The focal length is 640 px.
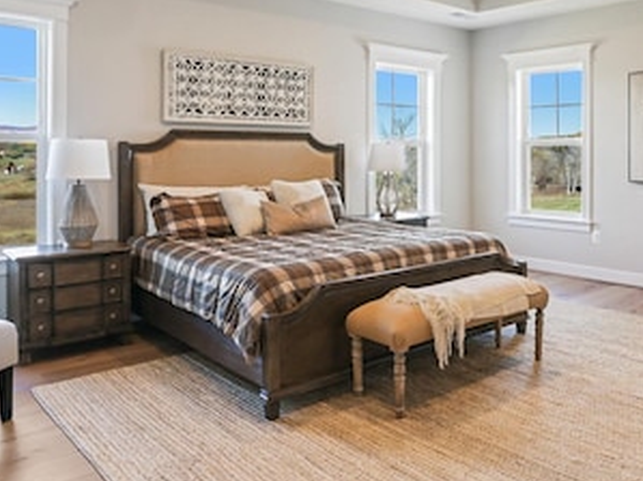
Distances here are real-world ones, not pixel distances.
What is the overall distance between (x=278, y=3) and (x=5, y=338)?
3.40m

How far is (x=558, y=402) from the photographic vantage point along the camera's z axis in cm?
320

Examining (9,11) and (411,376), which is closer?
(411,376)

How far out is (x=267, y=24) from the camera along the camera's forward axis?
5.39m

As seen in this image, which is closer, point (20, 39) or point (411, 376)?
point (411, 376)

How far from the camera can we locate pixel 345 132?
596 centimetres

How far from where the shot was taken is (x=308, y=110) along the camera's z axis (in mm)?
5688

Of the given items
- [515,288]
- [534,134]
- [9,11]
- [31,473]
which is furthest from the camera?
[534,134]

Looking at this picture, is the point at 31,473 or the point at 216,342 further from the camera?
the point at 216,342

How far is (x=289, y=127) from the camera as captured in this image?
563 centimetres

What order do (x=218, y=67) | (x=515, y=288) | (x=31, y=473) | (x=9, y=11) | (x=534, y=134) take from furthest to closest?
1. (x=534, y=134)
2. (x=218, y=67)
3. (x=9, y=11)
4. (x=515, y=288)
5. (x=31, y=473)

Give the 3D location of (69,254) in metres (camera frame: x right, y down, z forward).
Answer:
(-1.49, 0.06, 4.28)

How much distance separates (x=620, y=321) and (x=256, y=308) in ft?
9.21

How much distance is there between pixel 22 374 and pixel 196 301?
1.12 m

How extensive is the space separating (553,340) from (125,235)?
309 centimetres

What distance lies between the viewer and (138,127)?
4955 millimetres

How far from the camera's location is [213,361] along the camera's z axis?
387 cm

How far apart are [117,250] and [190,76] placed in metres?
1.48

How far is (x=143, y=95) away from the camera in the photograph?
16.2 feet

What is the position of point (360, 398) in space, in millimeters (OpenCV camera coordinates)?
(221, 796, 3431)

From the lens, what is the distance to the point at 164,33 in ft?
16.2

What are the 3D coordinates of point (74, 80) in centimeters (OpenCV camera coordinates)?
(-166, -112, 465)

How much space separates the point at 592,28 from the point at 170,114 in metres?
3.84
